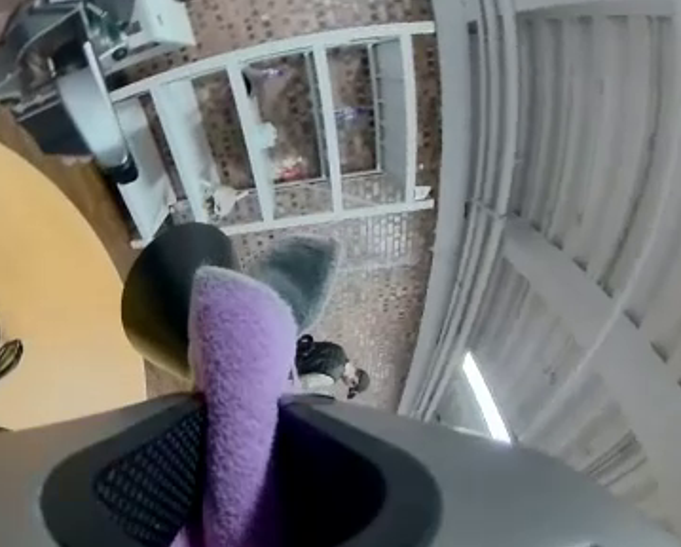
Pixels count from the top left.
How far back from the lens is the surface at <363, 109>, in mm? 1916mm.
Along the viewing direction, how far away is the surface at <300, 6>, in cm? 142.8cm.
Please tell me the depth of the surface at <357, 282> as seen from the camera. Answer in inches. 110.7in.
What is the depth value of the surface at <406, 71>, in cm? 127.3cm.
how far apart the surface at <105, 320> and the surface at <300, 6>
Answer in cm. 211.0cm.
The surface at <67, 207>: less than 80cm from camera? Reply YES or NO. YES.
